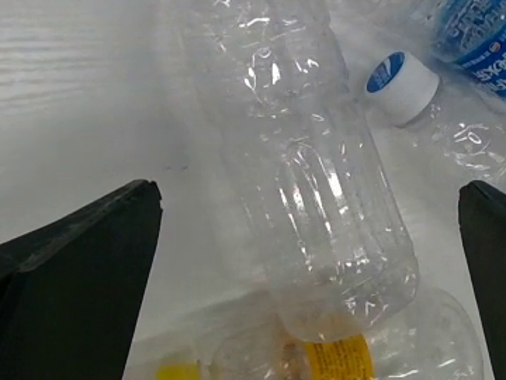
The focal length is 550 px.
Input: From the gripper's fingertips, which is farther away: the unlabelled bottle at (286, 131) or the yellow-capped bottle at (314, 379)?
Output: The yellow-capped bottle
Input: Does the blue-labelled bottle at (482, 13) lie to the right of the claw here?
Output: Yes
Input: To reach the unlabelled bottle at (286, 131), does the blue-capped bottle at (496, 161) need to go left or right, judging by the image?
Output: Left
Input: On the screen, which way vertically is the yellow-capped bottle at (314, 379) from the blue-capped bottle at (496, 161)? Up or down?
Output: Down
